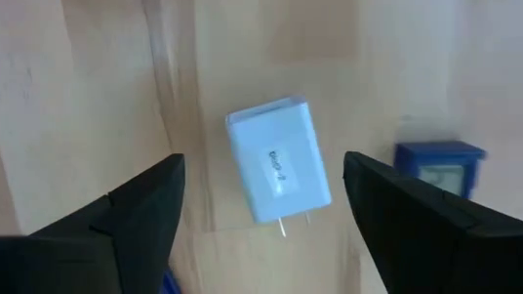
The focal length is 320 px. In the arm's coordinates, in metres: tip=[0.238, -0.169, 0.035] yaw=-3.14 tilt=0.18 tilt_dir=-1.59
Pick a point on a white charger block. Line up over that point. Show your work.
White charger block: pixel (276, 152)
Spot straight below the gripper: (266, 148)
Error right in the picture ≈ 0.005 m
Error up in the picture ≈ -0.002 m
Picture right, in the arm's axes = (cos(yaw), sin(yaw)) = (cos(-3.14), sin(-3.14)) = (-1.000, -0.002)
Picture up, in the arm's axes = (-sin(yaw), cos(yaw)) = (0.002, -1.000)
Move = error right × picture right + error up × picture up = 0.005 × (-1.000, -0.002) + (-0.002) × (0.002, -1.000) = (-0.005, 0.002) m
Goal = tip + move = (0.238, -0.169) + (-0.005, 0.002) = (0.233, -0.167) m
Distance to move = √((-0.005)² + 0.002²) = 0.005 m
Already lined up (within 0.02 m)? 0.005 < 0.02, so yes
